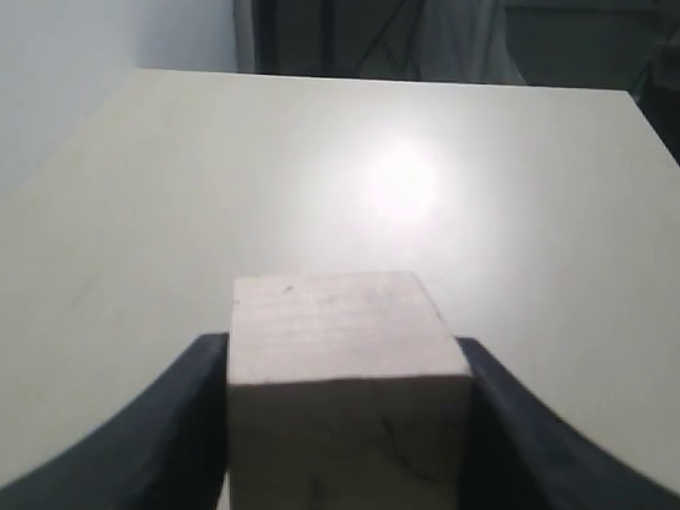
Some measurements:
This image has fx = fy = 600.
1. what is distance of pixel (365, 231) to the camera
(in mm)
Somewhere near 564 mm.
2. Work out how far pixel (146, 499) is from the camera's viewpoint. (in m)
It's about 0.07 m away.
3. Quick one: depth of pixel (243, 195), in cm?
Roughly 61 cm.
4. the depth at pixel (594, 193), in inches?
The depth is 24 in.
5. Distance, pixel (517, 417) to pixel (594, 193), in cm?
About 59 cm, straight-line.
